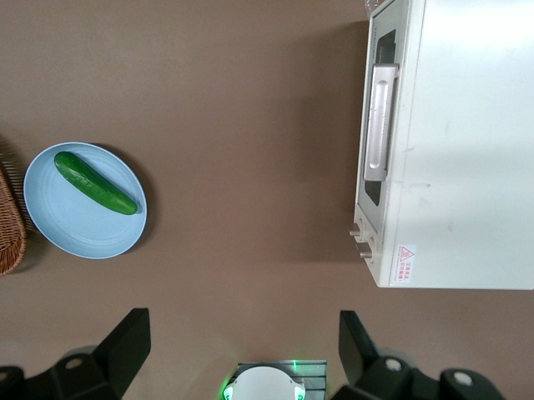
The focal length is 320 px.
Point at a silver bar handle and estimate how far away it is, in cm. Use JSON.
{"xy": [385, 72], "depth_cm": 35.4}
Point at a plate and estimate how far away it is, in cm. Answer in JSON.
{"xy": [89, 231], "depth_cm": 62.6}
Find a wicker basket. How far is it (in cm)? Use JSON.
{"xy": [12, 225], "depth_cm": 61.4}
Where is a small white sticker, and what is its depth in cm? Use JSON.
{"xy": [406, 252], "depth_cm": 40.2}
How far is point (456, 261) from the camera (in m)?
0.404
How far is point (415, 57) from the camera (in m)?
0.332
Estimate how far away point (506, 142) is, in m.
0.355
